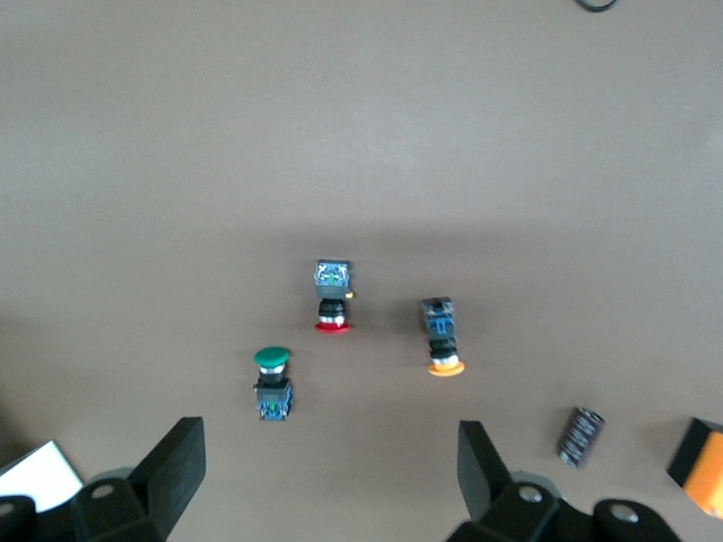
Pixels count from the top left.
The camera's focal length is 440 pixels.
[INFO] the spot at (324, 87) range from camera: 452 millimetres
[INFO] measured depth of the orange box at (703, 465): 471 millimetres
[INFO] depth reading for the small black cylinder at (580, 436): 487 millimetres
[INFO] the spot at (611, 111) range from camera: 440 millimetres
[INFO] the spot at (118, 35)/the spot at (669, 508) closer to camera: the spot at (118, 35)
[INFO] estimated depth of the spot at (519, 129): 449 millimetres
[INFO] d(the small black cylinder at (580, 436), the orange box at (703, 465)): 129 millimetres
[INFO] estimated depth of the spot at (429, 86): 445 millimetres
